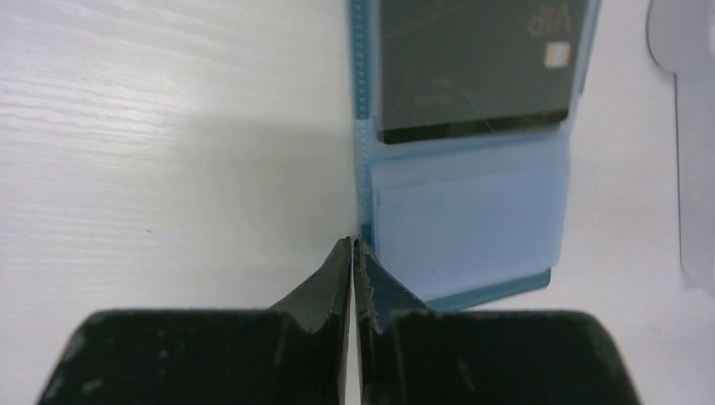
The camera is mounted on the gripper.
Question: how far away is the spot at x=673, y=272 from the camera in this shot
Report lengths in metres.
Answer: ~0.241 metres.

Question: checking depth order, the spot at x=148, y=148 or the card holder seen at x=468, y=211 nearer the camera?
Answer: The spot at x=148, y=148.

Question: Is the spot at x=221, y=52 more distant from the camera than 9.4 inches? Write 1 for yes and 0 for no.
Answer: 0

